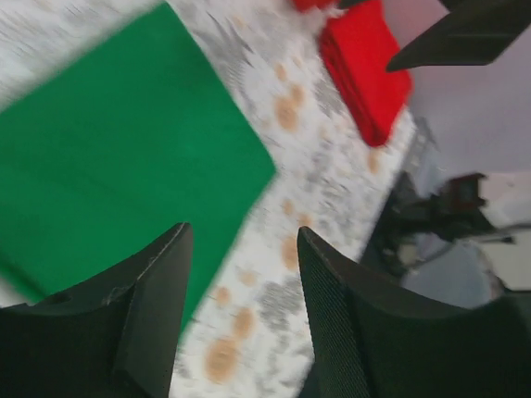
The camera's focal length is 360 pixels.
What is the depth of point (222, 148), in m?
0.351
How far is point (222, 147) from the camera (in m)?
0.351
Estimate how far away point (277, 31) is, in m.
0.471
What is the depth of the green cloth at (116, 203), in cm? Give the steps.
Physical size: about 24.6 cm
Endpoints: (7, 277), (243, 117)
Apparent size = sqrt((243 - 7)^2 + (277 - 117)^2) = 285 px
Depth = focal length * physical size / apparent size = 360 * 24.6 / 285 = 31.1 cm
